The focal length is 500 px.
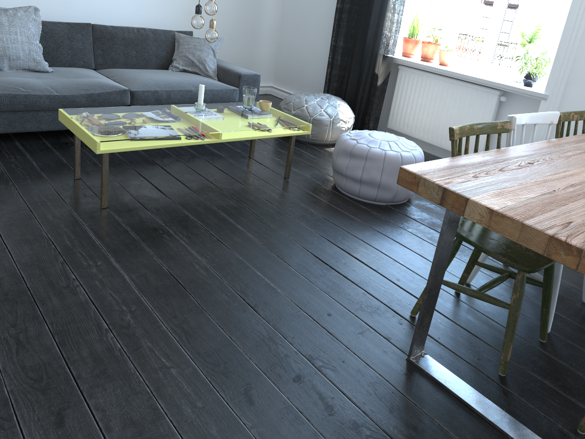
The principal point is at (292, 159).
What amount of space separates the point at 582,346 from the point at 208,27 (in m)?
4.33

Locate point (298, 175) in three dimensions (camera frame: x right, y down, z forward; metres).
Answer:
(0.04, 0.11, 3.53)

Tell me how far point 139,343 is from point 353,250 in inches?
47.7

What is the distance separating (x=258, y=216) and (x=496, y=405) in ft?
5.00

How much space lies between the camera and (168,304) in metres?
1.95

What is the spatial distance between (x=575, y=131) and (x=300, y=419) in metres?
2.16

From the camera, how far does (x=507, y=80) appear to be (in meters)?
4.08

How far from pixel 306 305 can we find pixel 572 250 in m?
1.10

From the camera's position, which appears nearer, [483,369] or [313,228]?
[483,369]

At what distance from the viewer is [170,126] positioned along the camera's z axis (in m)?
11.1

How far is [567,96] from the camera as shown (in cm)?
351

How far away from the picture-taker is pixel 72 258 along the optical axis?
2.16 metres

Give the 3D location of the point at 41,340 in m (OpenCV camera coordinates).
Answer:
(-0.83, 0.60, 1.67)

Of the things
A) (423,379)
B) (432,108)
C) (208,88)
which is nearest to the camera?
(423,379)

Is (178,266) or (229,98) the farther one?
(229,98)

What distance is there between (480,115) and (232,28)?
276 centimetres

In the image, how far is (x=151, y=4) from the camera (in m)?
4.76

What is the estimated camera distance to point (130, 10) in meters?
4.65

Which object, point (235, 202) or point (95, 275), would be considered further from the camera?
point (235, 202)

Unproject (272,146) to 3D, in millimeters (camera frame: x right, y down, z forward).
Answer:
(-165, -109, 4085)

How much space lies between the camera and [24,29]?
11.8ft

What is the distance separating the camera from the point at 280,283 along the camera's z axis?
7.25ft

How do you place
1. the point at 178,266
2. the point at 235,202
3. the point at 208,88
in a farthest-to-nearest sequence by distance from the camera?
the point at 208,88, the point at 235,202, the point at 178,266
